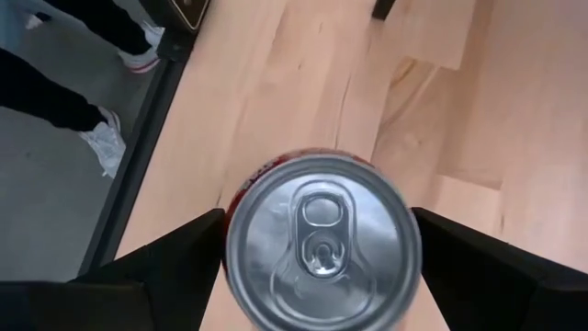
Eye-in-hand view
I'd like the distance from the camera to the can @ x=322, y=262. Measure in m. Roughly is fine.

The camera is 0.08 m from the can @ x=322, y=262.

